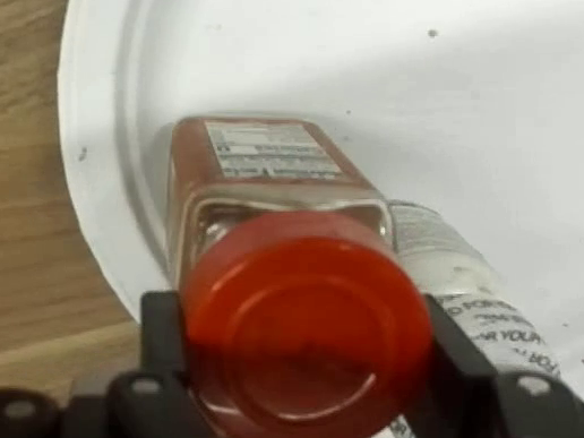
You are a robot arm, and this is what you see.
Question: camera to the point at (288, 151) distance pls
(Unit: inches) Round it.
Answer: Around 8 in.

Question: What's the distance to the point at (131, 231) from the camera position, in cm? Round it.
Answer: Around 24 cm.

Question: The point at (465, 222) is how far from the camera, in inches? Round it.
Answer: Around 11 in.

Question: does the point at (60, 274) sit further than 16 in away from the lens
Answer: No.

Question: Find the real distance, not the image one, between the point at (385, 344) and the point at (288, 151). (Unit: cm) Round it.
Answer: Around 6 cm.

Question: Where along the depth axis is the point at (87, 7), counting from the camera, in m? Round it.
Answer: Around 0.22 m.

